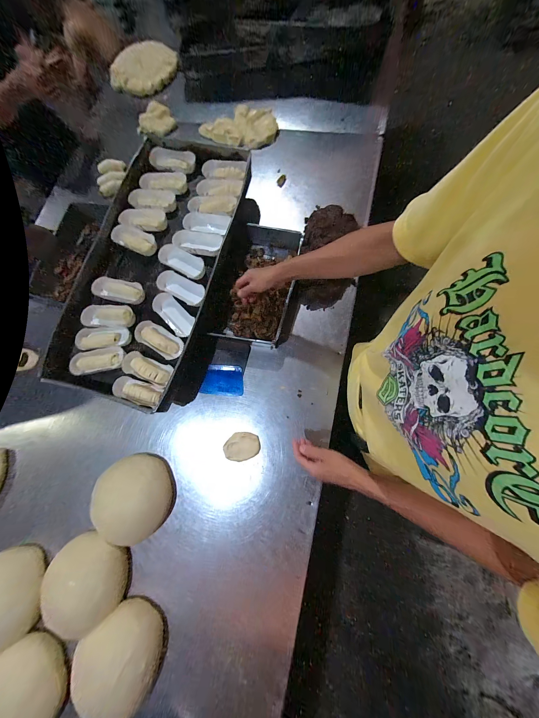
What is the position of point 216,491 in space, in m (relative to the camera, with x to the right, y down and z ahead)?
(-0.138, 0.347, 0.592)

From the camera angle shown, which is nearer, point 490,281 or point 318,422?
point 490,281

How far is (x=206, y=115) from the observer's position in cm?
87.8

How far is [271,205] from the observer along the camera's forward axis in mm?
771

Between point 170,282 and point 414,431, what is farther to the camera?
point 170,282

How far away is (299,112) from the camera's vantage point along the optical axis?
831 mm

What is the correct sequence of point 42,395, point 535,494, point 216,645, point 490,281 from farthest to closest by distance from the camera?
point 42,395
point 216,645
point 490,281
point 535,494

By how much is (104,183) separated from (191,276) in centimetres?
58.5

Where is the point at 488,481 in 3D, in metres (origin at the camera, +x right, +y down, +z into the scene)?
(0.175, 0.098, 0.181)

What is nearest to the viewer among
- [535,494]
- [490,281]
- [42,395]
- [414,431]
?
[535,494]

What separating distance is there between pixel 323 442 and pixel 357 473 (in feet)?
0.575

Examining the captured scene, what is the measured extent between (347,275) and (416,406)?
309mm

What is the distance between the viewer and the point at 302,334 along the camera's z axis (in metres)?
0.687

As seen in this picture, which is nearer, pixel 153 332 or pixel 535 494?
pixel 535 494

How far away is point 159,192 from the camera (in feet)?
2.291

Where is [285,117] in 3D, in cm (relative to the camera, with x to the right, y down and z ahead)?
(5.8, -88.0, 82.6)

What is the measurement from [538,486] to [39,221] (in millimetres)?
1311

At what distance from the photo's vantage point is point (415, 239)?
292 millimetres

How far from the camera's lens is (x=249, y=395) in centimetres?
64.9

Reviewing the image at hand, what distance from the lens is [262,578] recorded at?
0.617m

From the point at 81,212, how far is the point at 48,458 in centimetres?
79.1

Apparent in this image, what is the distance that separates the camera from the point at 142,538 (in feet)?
1.853

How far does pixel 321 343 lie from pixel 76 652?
910mm
